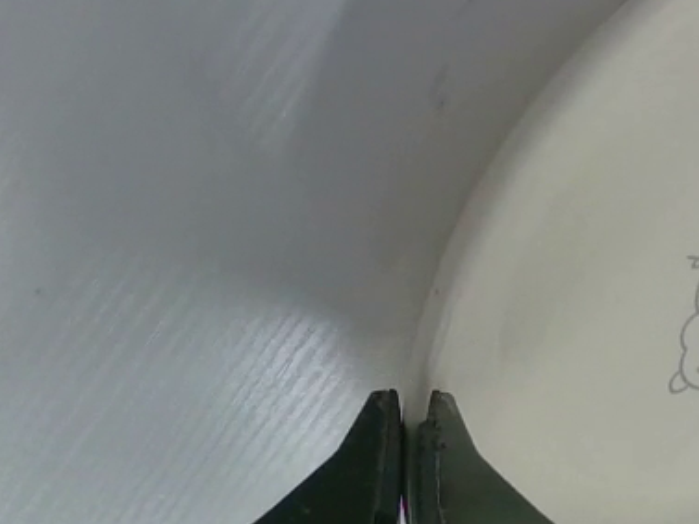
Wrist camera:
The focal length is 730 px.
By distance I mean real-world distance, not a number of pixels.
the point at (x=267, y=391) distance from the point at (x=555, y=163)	3.1 in
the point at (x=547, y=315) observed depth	6.1 in
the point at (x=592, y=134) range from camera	5.5 in
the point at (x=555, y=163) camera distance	5.6 in
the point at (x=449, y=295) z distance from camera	6.0 in
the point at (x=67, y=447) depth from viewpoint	6.2 in
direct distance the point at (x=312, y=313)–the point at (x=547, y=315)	2.0 in
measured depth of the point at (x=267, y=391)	6.4 in
